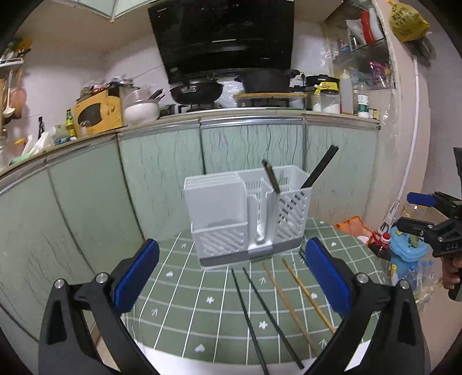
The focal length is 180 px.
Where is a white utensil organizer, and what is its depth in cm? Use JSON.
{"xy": [241, 220], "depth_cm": 32.8}
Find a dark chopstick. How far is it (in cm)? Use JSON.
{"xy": [332, 150], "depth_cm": 27.9}
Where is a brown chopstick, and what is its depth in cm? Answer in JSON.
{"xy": [297, 280], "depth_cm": 30.1}
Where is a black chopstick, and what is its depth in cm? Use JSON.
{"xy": [244, 310], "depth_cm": 25.7}
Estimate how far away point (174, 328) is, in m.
0.222
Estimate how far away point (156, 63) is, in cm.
105.2
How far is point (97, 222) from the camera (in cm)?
61.1
